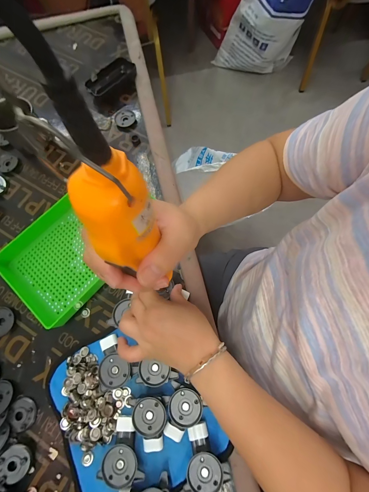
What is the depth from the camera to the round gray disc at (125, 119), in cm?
44.6
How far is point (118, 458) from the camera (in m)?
0.271
